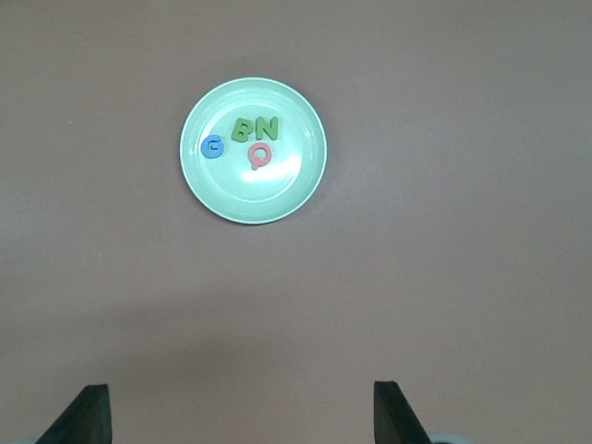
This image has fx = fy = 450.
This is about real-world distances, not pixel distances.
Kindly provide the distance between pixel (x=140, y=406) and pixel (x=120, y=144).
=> around 36.9 cm
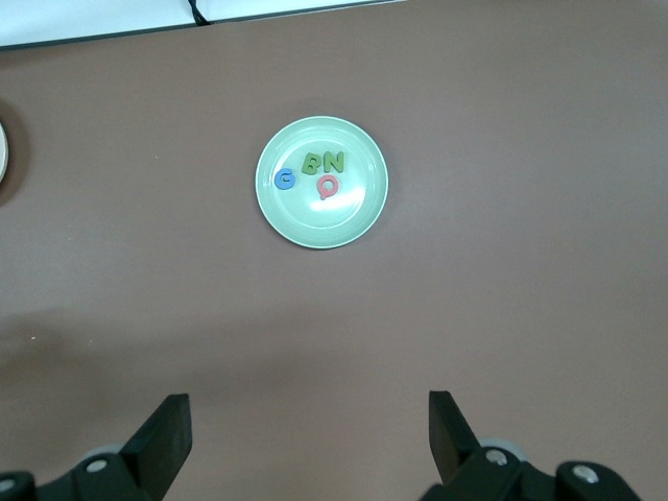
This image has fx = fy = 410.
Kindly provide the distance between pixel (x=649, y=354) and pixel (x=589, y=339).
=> around 10.0 cm
